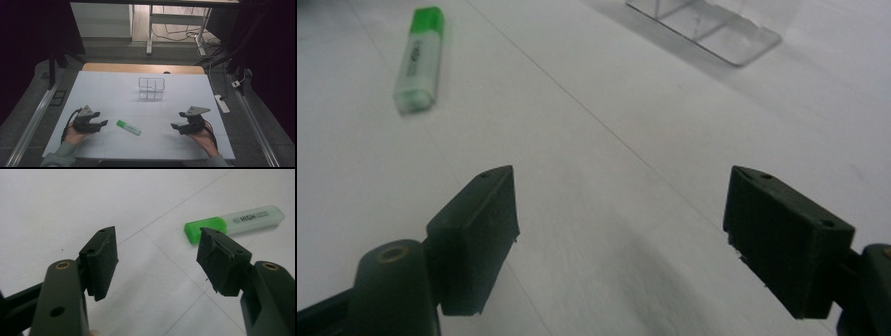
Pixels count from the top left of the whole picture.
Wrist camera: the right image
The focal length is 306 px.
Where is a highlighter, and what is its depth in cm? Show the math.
Location: (421, 59)
Opposite edges: (402, 58), (439, 62)
Span in pixels = sqrt((439 - 402)^2 + (62 - 58)^2) = 37 px
Real span ≈ 2.7 cm
Distance from the camera = focal length * real span / span in pixels = 306 * 2.7 / 37 = 22.3 cm
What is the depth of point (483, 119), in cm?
20.7
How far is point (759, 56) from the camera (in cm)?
23.2
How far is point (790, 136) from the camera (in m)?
0.189
